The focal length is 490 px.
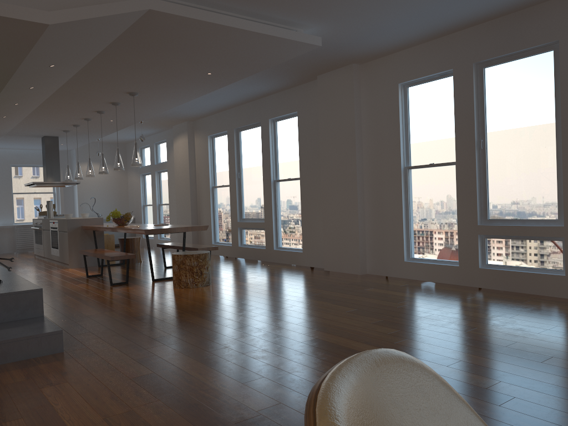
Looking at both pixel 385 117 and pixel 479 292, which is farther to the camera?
pixel 385 117

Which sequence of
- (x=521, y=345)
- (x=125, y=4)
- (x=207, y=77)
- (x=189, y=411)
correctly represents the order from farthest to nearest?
1. (x=207, y=77)
2. (x=125, y=4)
3. (x=521, y=345)
4. (x=189, y=411)

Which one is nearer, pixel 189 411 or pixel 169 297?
pixel 189 411

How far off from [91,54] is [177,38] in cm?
96

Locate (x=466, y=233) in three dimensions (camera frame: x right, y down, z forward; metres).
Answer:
(1.94, 0.22, 5.23)

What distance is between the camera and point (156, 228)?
20.1 ft

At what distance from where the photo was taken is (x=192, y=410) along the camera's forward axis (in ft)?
7.64

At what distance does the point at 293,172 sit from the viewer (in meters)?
7.73

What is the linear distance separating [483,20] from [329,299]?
10.4 feet

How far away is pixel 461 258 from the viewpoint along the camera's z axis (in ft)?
17.4

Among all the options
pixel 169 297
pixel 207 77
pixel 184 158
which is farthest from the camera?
pixel 184 158

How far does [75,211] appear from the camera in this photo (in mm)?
12669

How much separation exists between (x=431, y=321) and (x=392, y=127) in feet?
9.42

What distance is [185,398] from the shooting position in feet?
8.11

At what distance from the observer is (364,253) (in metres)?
6.37

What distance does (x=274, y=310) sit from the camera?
443cm

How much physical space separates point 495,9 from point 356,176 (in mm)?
2448

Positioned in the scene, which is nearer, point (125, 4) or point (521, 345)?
point (521, 345)

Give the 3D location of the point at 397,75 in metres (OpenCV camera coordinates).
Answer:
(1.35, -1.64, 5.87)

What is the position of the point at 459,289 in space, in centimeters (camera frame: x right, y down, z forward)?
(180, 79, 507)

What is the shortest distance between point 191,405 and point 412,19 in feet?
13.4

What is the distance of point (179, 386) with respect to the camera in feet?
8.66

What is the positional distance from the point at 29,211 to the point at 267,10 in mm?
10253
